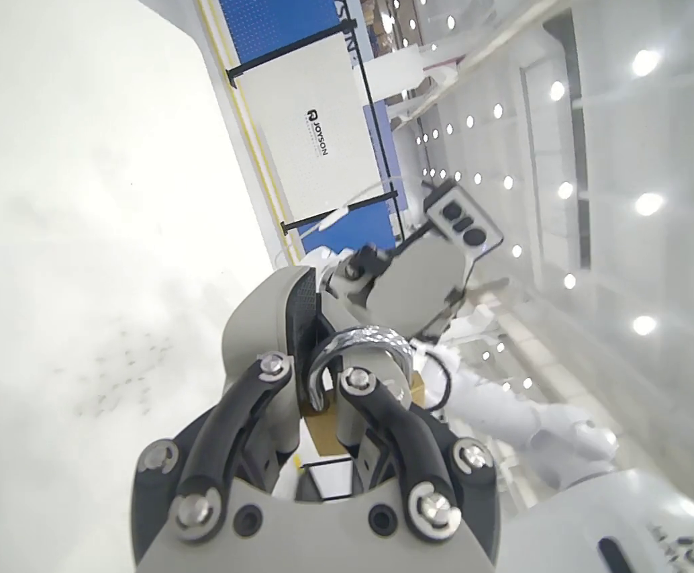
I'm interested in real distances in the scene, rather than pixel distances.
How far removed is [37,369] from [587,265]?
22.742ft

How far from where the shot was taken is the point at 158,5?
5.926ft

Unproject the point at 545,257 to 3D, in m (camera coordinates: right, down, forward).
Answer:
(3.868, -0.561, 6.452)

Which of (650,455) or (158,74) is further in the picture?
(650,455)

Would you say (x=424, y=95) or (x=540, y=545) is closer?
(x=540, y=545)

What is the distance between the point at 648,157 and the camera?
4193 millimetres

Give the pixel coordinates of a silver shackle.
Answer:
(365, 336)

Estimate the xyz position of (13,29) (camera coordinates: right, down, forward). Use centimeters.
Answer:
(-25.9, -20.2, 21.1)

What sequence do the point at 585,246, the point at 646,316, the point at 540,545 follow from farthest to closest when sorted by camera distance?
the point at 585,246
the point at 646,316
the point at 540,545

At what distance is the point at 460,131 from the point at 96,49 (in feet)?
27.355

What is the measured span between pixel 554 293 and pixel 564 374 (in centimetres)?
166.7

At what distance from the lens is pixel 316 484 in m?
2.373

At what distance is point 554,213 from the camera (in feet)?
19.585

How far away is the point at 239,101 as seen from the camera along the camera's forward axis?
2.877 meters

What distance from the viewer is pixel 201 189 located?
1.558 feet

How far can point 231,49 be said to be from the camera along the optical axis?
272.2 centimetres

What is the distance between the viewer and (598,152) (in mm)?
4845

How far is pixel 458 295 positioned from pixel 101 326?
0.902ft
